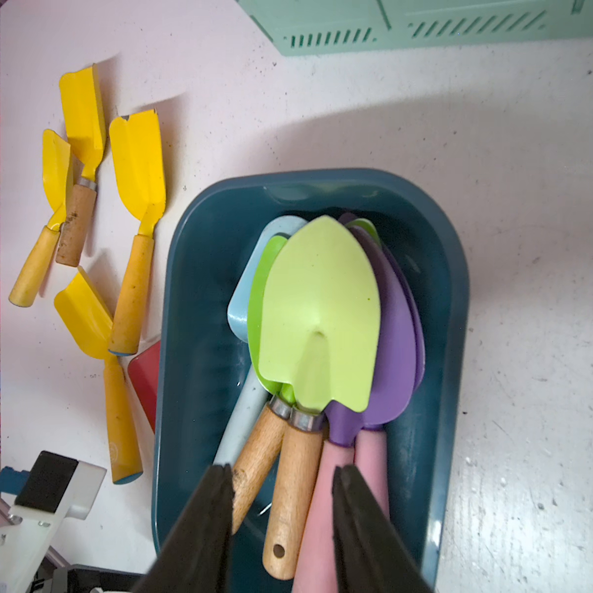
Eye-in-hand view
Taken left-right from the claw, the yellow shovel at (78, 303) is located two hundred thirty-one millimetres to the left.
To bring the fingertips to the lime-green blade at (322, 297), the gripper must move seventeen millimetres to the right, five millimetres up and one hundred one millimetres forward.
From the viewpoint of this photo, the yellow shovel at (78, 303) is three hundred sixty-one millimetres away.
